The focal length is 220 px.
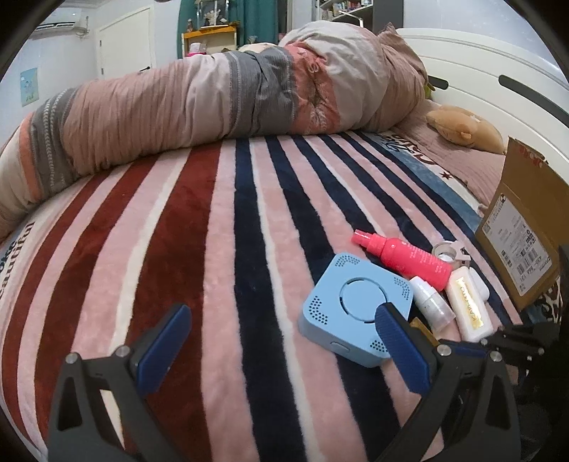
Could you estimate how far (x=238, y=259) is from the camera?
217mm

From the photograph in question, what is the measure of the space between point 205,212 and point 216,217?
21 millimetres

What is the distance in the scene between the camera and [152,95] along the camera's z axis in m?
0.314

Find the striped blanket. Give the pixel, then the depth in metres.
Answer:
(199,227), 0.251 metres

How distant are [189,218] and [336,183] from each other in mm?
230

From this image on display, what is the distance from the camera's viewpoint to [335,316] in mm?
146

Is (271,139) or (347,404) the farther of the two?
(271,139)

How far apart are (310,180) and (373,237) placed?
0.540 feet

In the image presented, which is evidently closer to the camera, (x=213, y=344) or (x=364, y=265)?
(x=213, y=344)

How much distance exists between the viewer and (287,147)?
457mm

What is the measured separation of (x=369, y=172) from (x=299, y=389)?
38.0 centimetres

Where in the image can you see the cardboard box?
[523,227]

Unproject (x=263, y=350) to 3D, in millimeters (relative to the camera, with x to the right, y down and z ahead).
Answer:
(-16, 84, 151)

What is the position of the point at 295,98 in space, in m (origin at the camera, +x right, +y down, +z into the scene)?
(0.027, -0.335, 0.433)

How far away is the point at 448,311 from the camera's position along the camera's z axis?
5.95 inches

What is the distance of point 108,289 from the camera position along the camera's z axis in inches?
6.86

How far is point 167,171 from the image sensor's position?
36.9 cm

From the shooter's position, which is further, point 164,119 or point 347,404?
point 164,119

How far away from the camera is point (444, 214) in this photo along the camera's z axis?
0.292 meters
